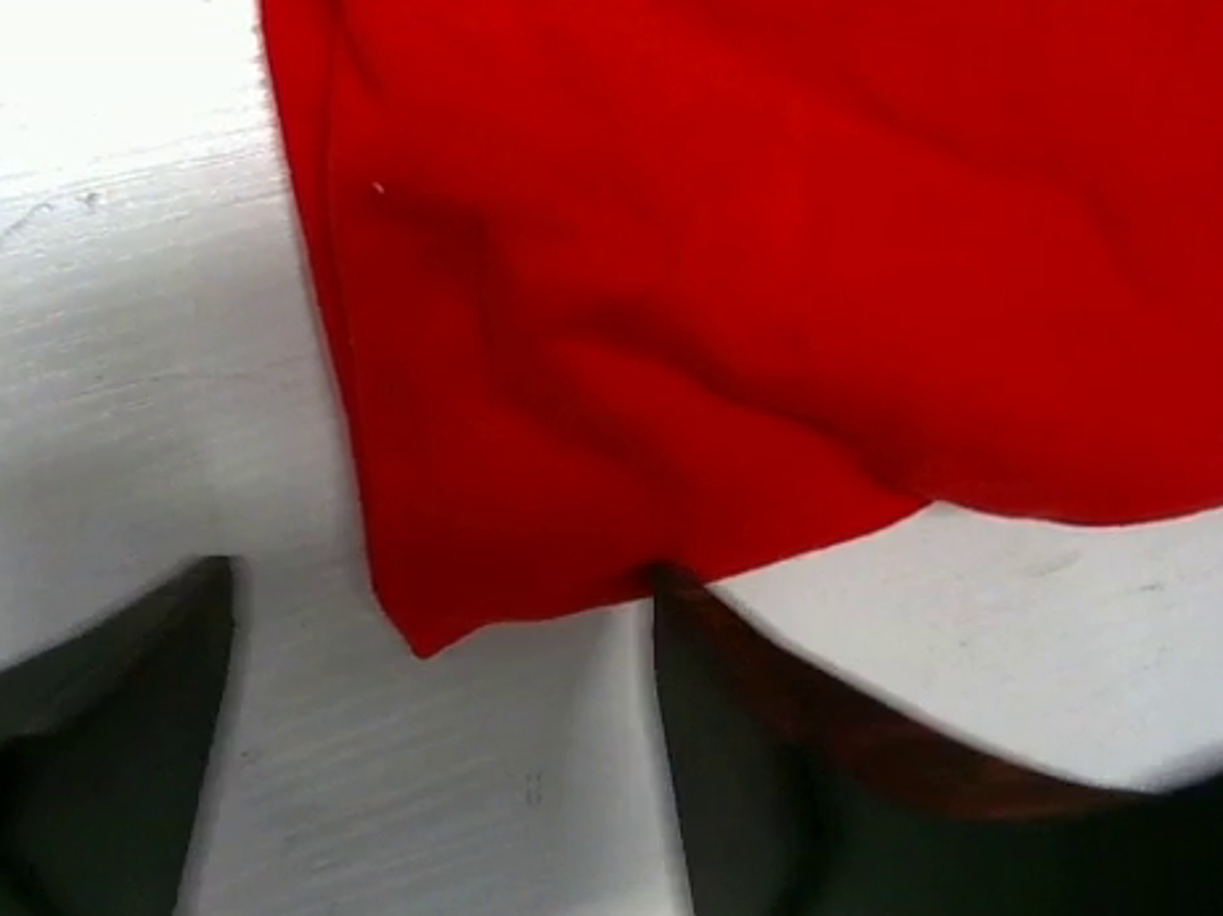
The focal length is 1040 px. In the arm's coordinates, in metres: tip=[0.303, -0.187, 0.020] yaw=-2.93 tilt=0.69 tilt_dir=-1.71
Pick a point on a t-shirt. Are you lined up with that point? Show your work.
T-shirt: pixel (761, 170)
Spot straight below the gripper: (426, 568)
Error right in the image ≈ 0.048 m
Error up in the image ≈ 0.058 m
Image right, in the arm's axes = (cos(yaw), sin(yaw)) = (cos(-2.93), sin(-2.93)) = (-0.978, -0.210)
Image up, in the arm's axes = (-sin(yaw), cos(yaw)) = (0.210, -0.978)
Move = error right × image right + error up × image up = 0.048 × (-0.978, -0.210) + 0.058 × (0.210, -0.978) = (-0.035, -0.067) m
New position = tip + move = (0.303, -0.187) + (-0.035, -0.067) = (0.268, -0.254) m
Length of the move = √((-0.035)² + (-0.067)²) = 0.076 m
Lined up (within 0.02 m)? 0.076 ≥ 0.02, so no
